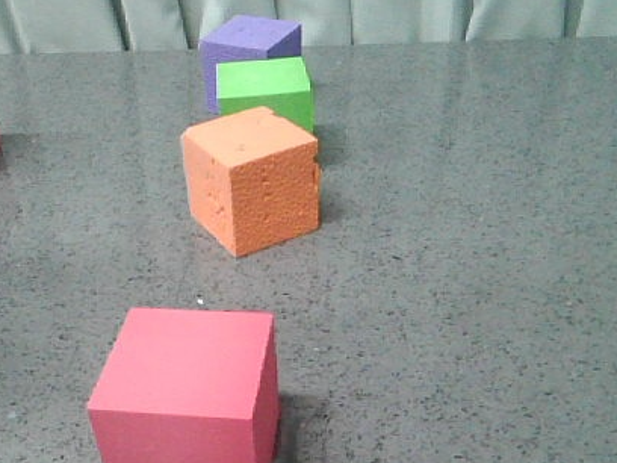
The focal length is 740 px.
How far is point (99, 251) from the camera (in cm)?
46.2
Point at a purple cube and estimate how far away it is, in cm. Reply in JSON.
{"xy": [248, 37], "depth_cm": 57.3}
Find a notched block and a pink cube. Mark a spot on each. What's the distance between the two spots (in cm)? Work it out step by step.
Notched block: pixel (251, 168), depth ≈ 41.5 cm
Pink cube: pixel (185, 403), depth ≈ 27.0 cm
Gap in the image plane ≈ 11.9 cm
Depth gap = 41.5 - 27.0 = 14.5 cm
Distance = √(gap in the image plane² + depth gap²) = √(11.9² + 14.5²) = 18.8 cm
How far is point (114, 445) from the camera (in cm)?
28.3
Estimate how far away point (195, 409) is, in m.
0.268
